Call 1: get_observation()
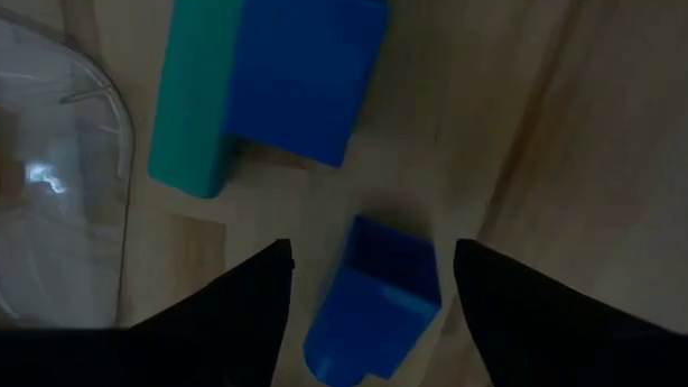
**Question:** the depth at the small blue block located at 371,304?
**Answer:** about 10 centimeters

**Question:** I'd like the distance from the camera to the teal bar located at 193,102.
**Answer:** about 10 centimeters

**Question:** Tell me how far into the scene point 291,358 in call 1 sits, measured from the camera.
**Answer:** about 16 centimeters

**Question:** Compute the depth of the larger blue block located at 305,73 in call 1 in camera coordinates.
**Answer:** about 8 centimeters

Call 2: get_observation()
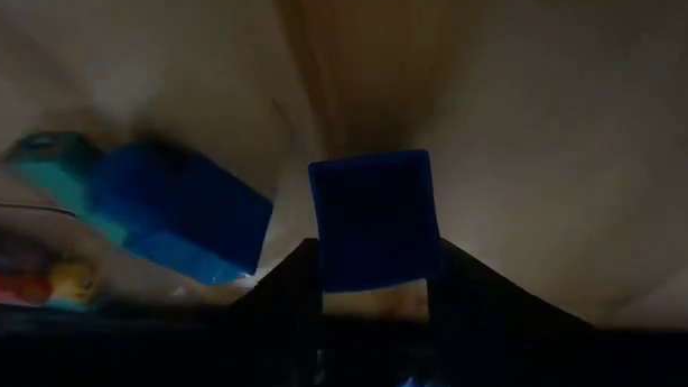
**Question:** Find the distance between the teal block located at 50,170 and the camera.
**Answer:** about 12 centimeters

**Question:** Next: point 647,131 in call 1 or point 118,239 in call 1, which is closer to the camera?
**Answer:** point 647,131 in call 1

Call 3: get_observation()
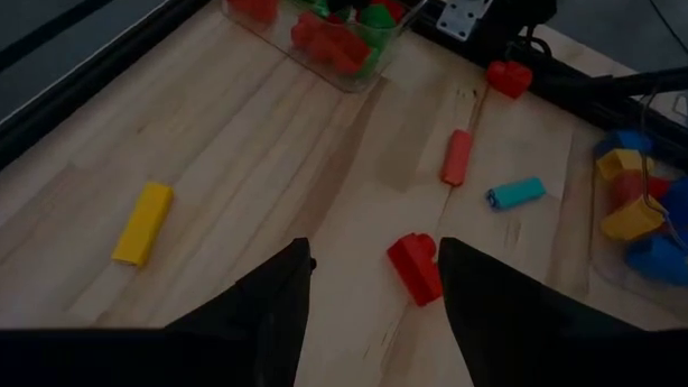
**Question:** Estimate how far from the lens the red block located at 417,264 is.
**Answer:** about 33 centimeters

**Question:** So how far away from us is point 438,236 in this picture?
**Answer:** about 39 centimeters

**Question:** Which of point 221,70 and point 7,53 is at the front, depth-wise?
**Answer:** point 221,70

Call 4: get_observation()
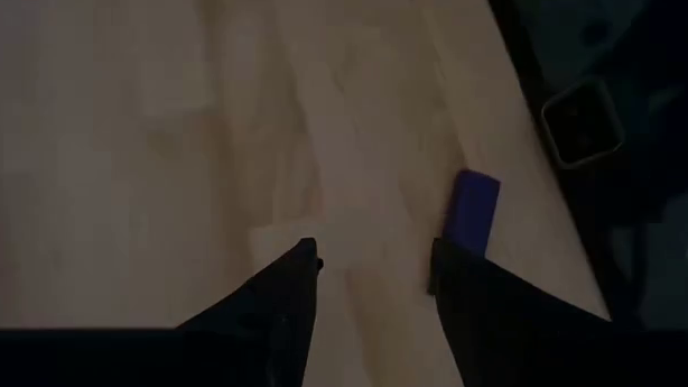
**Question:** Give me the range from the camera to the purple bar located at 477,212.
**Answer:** about 21 centimeters

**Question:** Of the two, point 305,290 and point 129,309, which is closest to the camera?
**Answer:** point 305,290

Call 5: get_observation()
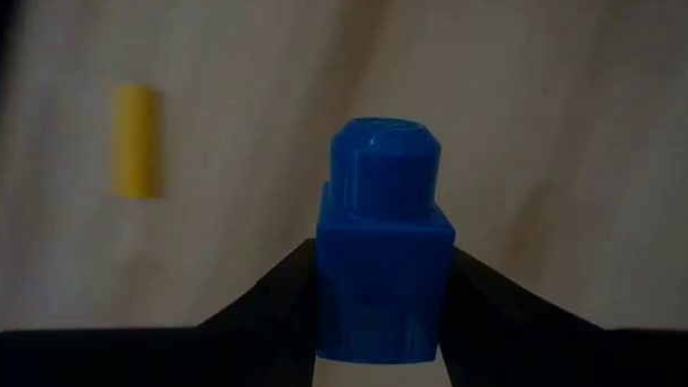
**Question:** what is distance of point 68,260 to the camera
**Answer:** about 27 centimeters

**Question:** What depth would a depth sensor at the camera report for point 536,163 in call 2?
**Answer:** about 11 centimeters

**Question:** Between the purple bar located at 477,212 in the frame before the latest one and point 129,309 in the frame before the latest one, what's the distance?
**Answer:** about 20 centimeters

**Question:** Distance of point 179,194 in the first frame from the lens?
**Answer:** about 13 centimeters

